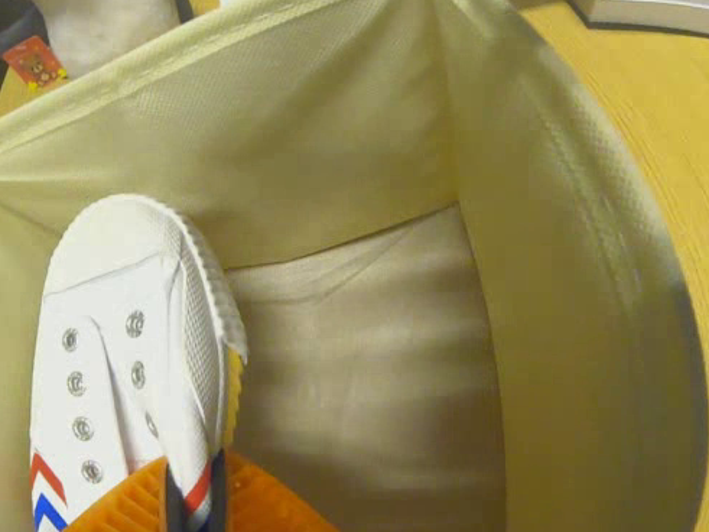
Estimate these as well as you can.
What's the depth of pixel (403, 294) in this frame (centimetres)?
24.1 centimetres
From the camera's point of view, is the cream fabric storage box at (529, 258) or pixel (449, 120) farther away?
Pixel (449, 120)
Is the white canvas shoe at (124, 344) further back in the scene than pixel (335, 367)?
Nope
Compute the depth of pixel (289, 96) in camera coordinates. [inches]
5.5 inches
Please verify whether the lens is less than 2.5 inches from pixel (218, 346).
Nope
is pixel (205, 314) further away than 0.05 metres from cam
Yep
